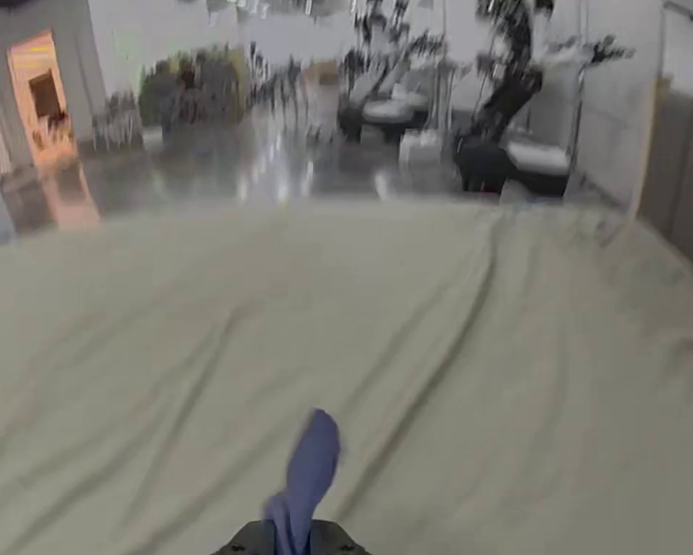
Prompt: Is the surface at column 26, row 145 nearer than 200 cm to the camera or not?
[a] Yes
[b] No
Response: b

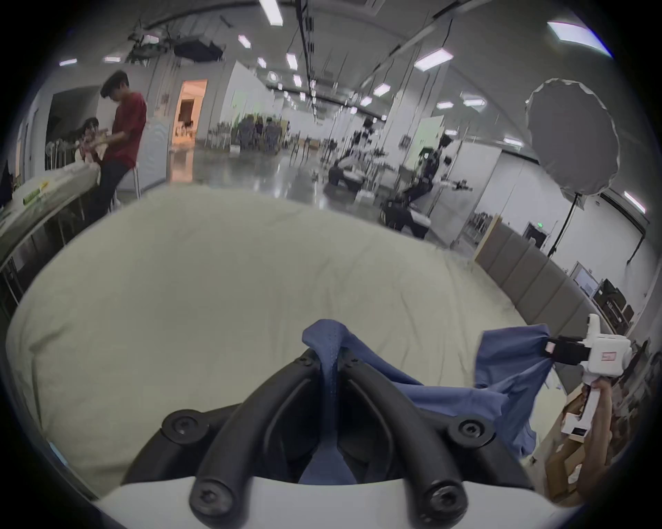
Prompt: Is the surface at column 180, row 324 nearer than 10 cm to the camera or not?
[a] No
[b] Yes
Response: a

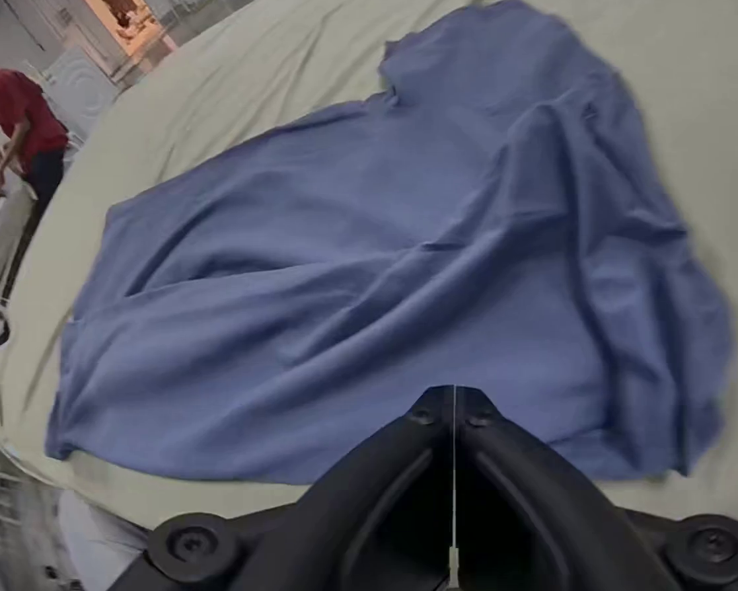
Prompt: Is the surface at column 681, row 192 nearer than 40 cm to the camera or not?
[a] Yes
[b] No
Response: a

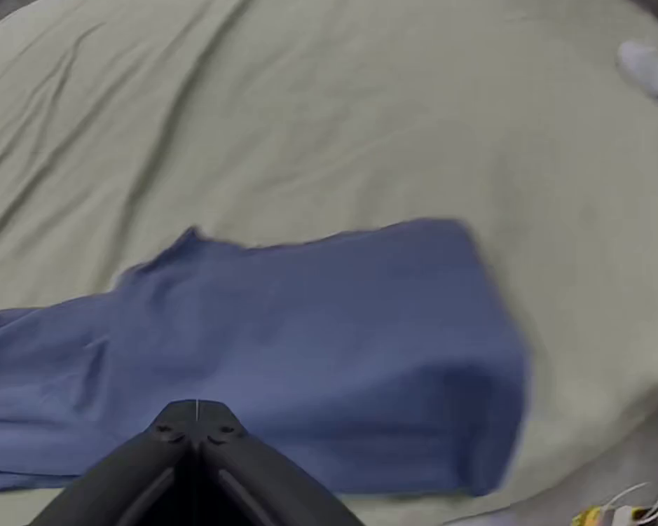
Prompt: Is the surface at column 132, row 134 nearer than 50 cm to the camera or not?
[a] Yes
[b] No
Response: a

